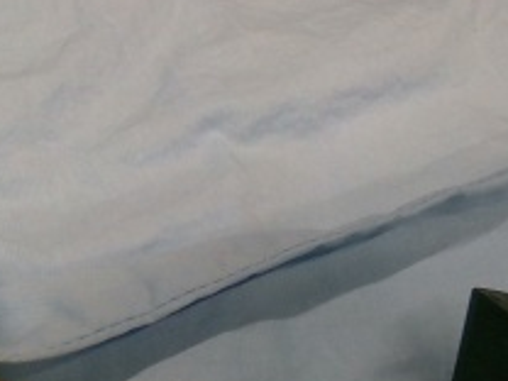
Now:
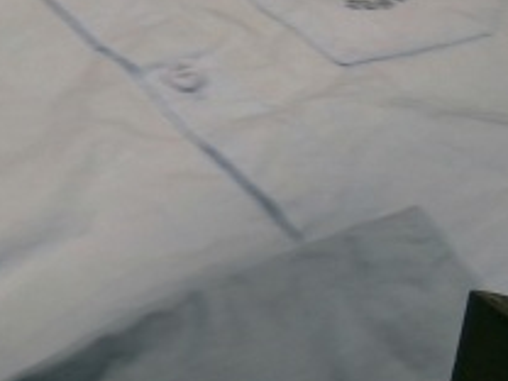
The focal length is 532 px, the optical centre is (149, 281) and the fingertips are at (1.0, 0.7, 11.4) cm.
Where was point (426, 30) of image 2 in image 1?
out of view
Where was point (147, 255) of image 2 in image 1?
out of view
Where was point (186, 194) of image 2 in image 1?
out of view
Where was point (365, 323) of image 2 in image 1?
out of view
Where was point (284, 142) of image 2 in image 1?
out of view
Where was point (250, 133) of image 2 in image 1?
out of view
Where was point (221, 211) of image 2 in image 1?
out of view
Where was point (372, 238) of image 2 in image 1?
out of view
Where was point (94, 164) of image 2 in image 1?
[474, 20]
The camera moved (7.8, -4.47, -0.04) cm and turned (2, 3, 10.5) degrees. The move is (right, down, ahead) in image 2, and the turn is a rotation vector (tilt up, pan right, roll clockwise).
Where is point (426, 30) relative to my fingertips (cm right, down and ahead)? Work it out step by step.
In image 1: out of view, so can't triangulate
Depth ≈ 16.4 cm
Right of the camera = (x − centre x) × depth ÷ focal length = (426 − 149) × 16.4 ÷ 532 = 8.5 cm
Down from the camera = (y − centre y) × depth ÷ focal length = (30 − 281) × 16.4 ÷ 532 = -7.7 cm
Offset = (right, down, depth) − fingertips = (8.5, -7.7, 16.4) − (1.0, 0.7, 11.4) = (7.5, -8.4, 5.0) cm
Would the fingertips close on that exact spot? no
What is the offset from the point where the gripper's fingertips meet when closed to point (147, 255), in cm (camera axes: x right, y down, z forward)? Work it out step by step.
In image 1: out of view, so can't triangulate
Depth ≈ 13.0 cm
Right of the camera = (x − centre x) × depth ÷ focal length = (147 − 149) × 13.0 ÷ 532 = 0.0 cm
Down from the camera = (y − centre y) × depth ÷ focal length = (255 − 281) × 13.0 ÷ 532 = -0.6 cm
Offset = (right, down, depth) − fingertips = (0.0, -0.6, 13.0) − (1.0, 0.7, 11.4) = (-1.0, -1.3, 1.6) cm
Would the fingertips close on that exact spot? no
